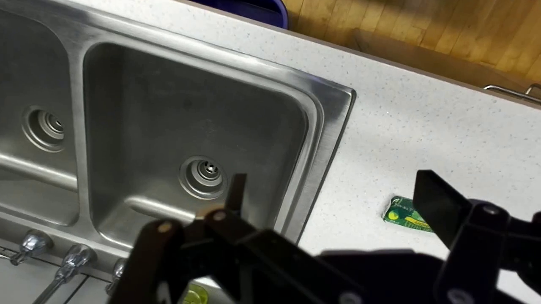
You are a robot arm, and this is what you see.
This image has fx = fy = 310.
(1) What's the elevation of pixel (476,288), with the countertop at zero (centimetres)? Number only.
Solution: 36.4
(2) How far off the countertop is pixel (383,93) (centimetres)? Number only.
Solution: 0.0
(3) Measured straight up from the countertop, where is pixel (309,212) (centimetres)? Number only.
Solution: 0.0
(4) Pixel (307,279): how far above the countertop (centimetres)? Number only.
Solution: 36.7
